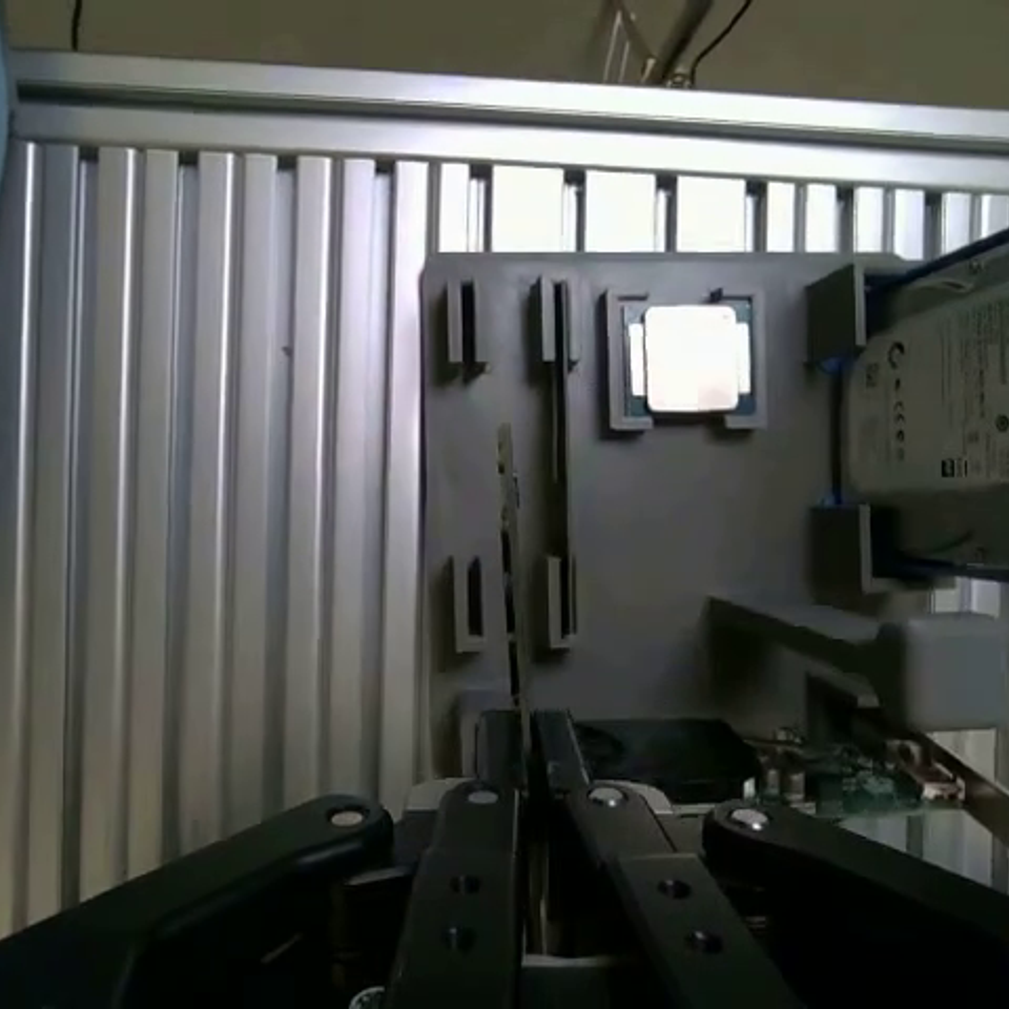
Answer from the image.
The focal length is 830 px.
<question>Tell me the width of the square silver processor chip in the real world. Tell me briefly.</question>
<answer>The true width of the square silver processor chip is 0.049 m.</answer>
